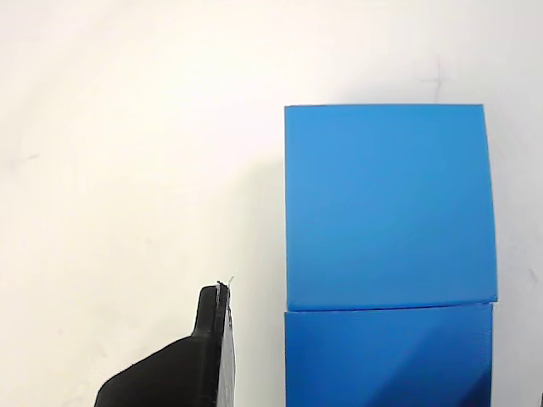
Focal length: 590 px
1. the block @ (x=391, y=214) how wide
about 53 millimetres
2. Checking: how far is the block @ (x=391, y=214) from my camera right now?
about 144 millimetres
